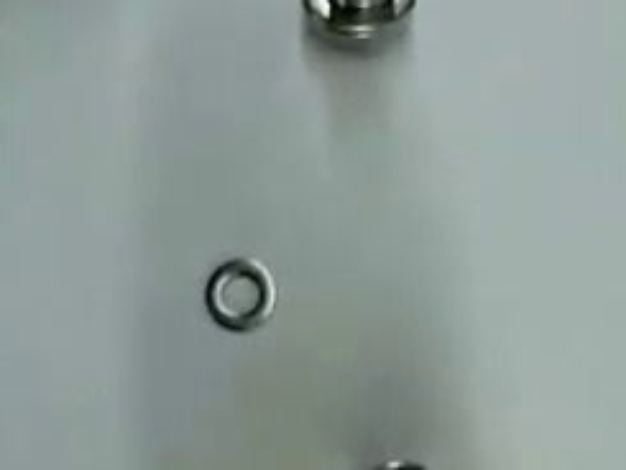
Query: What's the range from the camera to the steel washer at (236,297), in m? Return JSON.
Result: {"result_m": 0.144}
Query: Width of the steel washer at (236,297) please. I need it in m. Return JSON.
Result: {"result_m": 0.020}
